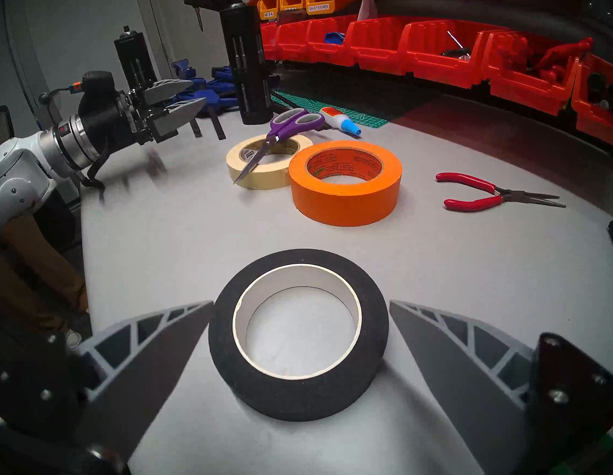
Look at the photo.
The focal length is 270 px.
Along the camera's viewing axis, the point at 429,9 is 0.40 m out.
A string stretched from the point at 429,9 to the point at 226,102 would measure 0.44 m.
Measured in 3D, the distance from the point at 306,234 to the point at 157,441 is 0.19 m.
Seen from the camera, the point at 226,102 lies further off than the point at 318,59 by about 0.08 m.
The camera is separated from the point at 274,359 by 0.17 m.
Looking at the point at 306,234 and the point at 157,441, what sits nearer the lens is the point at 157,441.
Along the camera's viewing axis, the point at 494,78 is 0.25 m out.
